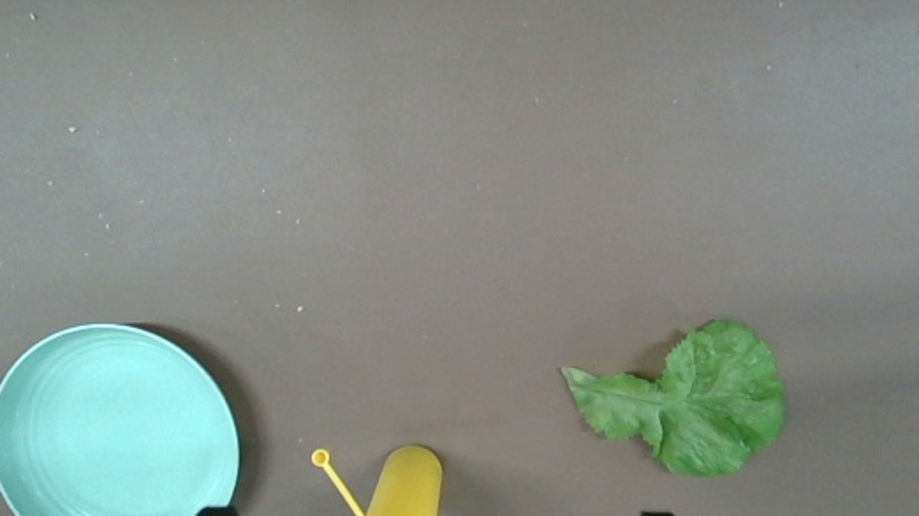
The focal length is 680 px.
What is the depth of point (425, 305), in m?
0.531
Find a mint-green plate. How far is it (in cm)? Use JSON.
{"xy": [111, 430], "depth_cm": 54.8}
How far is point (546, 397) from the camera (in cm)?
53.7
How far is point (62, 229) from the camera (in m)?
0.535
